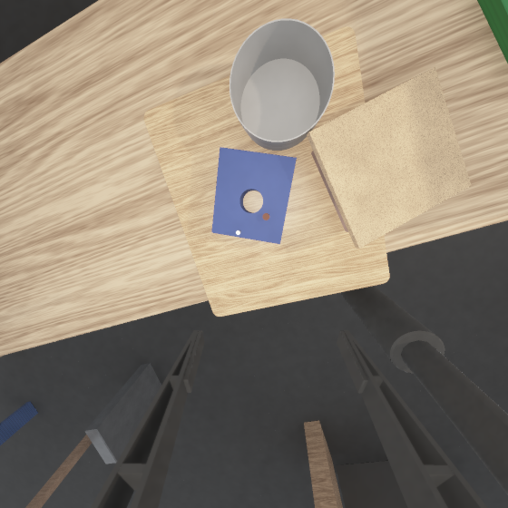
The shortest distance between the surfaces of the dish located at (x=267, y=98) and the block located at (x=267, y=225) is 1.0 centimeters.
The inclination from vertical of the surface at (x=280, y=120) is 90°.
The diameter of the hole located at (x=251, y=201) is 3.7 centimeters.
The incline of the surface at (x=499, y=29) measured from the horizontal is 90°.
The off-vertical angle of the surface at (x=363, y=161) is 75°.
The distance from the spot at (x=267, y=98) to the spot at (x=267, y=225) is 18.9 centimeters.
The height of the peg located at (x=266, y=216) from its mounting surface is 0.6 centimeters.
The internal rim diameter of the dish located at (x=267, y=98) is 12.6 centimeters.
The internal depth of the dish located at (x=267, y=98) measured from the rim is 5.3 centimeters.
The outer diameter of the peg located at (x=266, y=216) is 1.1 centimeters.
